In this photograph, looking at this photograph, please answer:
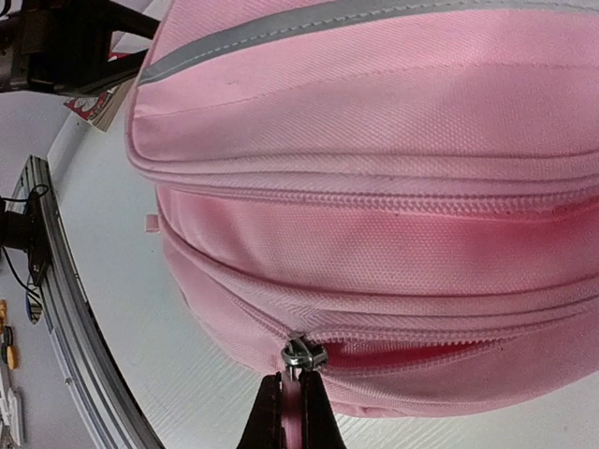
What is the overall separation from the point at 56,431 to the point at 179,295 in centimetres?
39.3

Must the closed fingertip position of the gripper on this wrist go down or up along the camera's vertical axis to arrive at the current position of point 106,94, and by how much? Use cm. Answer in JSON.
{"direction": "up", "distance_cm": 25.4}

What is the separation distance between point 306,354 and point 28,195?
676 mm

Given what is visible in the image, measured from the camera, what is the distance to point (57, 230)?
0.428 metres

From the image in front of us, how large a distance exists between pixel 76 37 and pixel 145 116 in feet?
0.261

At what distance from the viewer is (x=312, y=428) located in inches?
2.56

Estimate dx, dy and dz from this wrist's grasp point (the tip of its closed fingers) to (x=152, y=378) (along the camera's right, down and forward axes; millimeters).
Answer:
(-144, 105, 189)

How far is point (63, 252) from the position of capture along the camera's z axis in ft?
1.329

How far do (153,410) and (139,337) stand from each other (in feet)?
0.262

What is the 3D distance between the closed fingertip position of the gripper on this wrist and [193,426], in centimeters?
22.9

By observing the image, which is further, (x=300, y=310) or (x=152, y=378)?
(x=152, y=378)

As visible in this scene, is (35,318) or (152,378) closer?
(152,378)

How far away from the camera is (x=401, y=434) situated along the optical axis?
0.180m

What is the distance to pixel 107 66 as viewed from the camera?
0.162 m

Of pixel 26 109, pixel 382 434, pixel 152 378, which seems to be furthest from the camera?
pixel 26 109

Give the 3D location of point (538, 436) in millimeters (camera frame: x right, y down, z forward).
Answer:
(163, 141, 138)

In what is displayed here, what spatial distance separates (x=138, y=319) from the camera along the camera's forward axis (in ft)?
1.000

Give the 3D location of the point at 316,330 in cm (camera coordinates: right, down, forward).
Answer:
(0.7, 2.9, 8.5)

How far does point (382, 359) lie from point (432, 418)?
14.5 cm

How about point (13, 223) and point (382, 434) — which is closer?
point (382, 434)

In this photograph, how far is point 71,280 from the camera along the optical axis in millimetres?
379

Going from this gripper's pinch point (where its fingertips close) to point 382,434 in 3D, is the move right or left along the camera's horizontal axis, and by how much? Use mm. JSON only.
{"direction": "right", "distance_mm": 63}

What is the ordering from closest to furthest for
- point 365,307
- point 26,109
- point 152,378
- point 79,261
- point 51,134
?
point 365,307 < point 152,378 < point 79,261 < point 26,109 < point 51,134

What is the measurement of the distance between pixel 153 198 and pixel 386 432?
0.311m

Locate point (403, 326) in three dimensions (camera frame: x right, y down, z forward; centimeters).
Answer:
(2.9, 2.6, 7.7)

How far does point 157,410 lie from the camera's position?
0.896 feet

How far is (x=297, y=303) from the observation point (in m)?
0.087
